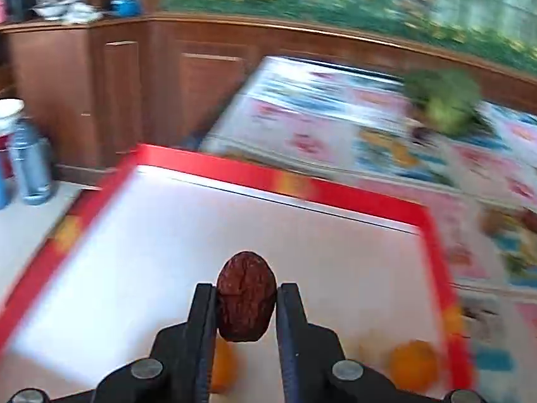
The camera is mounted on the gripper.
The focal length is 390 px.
Q1. Numbering the items starting from the image's left edge, which gets number 1, the brown round fruit at pixel (246, 285) or the orange fruit at pixel (414, 371)?
A1. the brown round fruit

Q2. Suppose the robot is aiming for the brown round fruit at pixel (246, 285) but is positioned above the orange fruit at pixel (414, 371) by mistake. To fix this, should it move left or right?
A2. left

Q3. If someone said the orange fruit at pixel (414, 371) is farther from the camera than the brown round fruit at pixel (246, 285), would they be wrong or right?
A3. right

Q4. Suppose a laser rangefinder on the camera measures both. Which reflection returns sooner, the brown round fruit at pixel (246, 285) or the orange fruit at pixel (414, 371)?
A4. the brown round fruit

